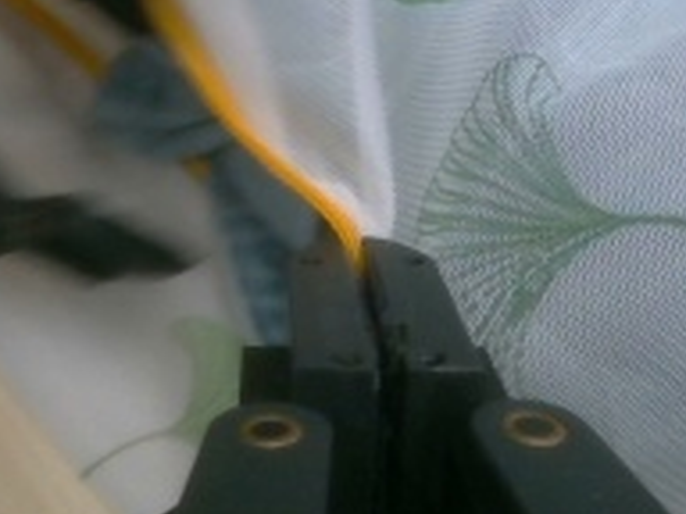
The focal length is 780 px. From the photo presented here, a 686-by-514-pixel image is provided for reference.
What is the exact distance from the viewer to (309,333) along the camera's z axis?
8.3cm

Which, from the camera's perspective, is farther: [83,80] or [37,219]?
[83,80]

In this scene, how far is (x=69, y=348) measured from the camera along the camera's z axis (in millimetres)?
189

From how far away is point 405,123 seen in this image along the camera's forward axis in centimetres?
22.9

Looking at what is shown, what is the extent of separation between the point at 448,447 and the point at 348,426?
1.0 cm

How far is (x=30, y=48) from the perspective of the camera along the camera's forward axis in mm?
218

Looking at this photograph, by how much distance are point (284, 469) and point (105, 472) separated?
130 mm

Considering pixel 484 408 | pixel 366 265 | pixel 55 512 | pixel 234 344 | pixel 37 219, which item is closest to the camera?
pixel 484 408

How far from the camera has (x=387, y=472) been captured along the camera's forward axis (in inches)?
3.23

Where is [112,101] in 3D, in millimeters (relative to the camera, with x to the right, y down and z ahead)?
(-63, -42, 206)

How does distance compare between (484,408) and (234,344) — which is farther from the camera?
(234,344)

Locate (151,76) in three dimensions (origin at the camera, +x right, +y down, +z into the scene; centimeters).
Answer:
(-5.0, -4.7, 20.0)

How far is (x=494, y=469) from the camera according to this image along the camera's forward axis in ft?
0.217

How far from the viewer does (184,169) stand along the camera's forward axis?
21.3 cm

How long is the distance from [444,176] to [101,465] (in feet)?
0.394

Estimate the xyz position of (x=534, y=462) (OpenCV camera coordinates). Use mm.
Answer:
(16, 17, 67)

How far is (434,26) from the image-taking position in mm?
241

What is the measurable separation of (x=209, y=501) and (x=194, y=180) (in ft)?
0.526

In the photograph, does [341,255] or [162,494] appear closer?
[341,255]

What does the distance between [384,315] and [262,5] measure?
104 millimetres

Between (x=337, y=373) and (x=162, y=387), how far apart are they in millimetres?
122

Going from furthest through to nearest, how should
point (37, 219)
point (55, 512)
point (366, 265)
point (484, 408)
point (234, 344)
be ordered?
point (234, 344) > point (55, 512) > point (37, 219) > point (366, 265) > point (484, 408)

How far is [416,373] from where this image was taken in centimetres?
7.7
